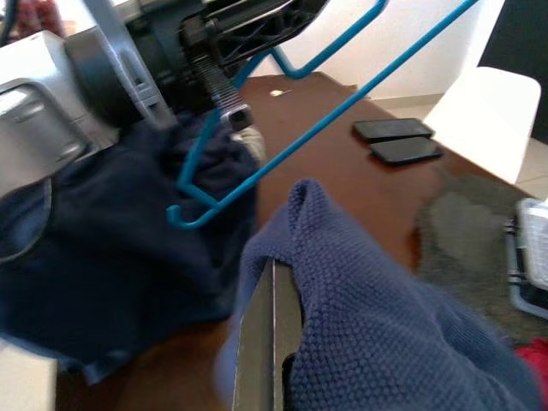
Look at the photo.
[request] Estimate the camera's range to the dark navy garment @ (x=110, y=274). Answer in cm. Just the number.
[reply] 24.2
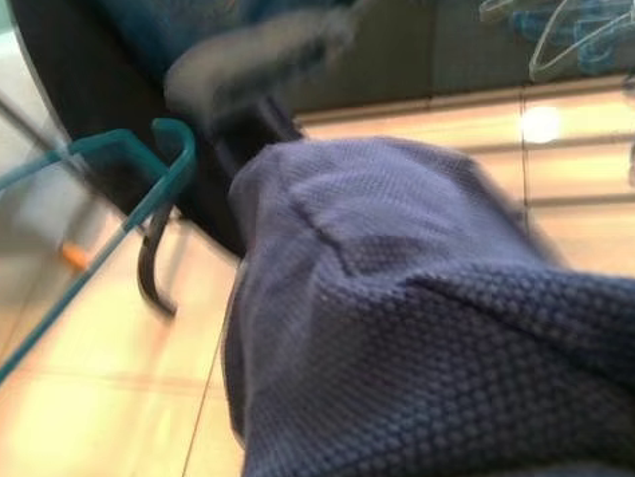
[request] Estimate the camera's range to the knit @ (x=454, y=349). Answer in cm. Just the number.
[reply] 8.4
